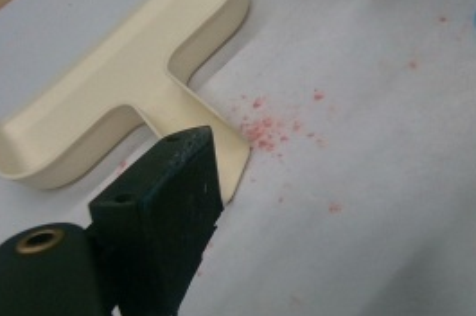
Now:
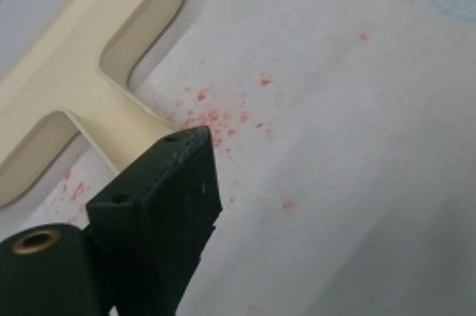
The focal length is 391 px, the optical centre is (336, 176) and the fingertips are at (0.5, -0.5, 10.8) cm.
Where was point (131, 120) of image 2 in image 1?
[190, 120]
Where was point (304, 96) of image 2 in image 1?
[354, 112]
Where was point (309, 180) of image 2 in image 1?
[356, 188]
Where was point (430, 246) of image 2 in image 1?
[466, 255]
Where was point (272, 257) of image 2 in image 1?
[316, 254]
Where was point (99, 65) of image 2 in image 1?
[167, 66]
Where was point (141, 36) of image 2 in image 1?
[205, 45]
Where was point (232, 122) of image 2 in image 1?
[285, 130]
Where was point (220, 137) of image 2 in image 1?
[272, 142]
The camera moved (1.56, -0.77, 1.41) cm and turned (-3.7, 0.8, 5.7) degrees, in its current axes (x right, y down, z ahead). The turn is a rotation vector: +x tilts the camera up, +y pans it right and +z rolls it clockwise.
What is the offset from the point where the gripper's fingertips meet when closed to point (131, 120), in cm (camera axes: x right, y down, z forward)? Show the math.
Match in image 1: (190, 120)
Lens distortion: small
Without the rotation = (190, 120) rotated by (3.7, -0.8, -5.7) degrees = (176, 109)
Disparity in x = 176 - 131 = 45 px
Pixels from centre = 176 - 336 = -160 px
Depth = (focal length · move right - pixels from centre · move ahead) / disparity = (391 · 1.56 - (-160) · 1.41) / 45 = (609.96 - (-225.6)) / 45 = 835.56 / 45 = 18.6 cm
Right of the camera = (x - centre x) · depth / focal length = (131 - 336) · 18.6 / 391 = -9.8 cm
Down from the camera = (y - centre y) · depth / focal length = (120 - 176) · 18.6 / 391 = -2.7 cm
From the fingertips = (right, down, depth) - fingertips = (-9.8, -2.7, 18.6) - (0.5, -0.5, 10.8) = (-10.3, -2.2, 7.8) cm
Between the fingers? no
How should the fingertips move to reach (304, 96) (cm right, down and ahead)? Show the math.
Match in image 1: (354, 112)
Lens distortion: small
Without the rotation = (354, 112) rotated by (3.7, -0.8, -5.7) degrees = (341, 85)
Disparity in x = 341 - 304 = 37 px
Pixels from centre = 341 - 336 = 5 px
Depth = (focal length · move right - pixels from centre · move ahead) / disparity = (391 · 1.56 - 5 · 1.41) / 37 = (609.96 - 7.05) / 37 = 602.91 / 37 = 16.3 cm
Right of the camera = (x - centre x) · depth / focal length = (304 - 336) · 16.3 / 391 = -1.3 cm
Down from the camera = (y - centre y) · depth / focal length = (96 - 176) · 16.3 / 391 = -3.3 cm
From the fingertips = (right, down, depth) - fingertips = (-1.3, -3.3, 16.3) - (0.5, -0.5, 10.8) = (-1.8, -2.8, 5.5) cm
Between the fingers? no
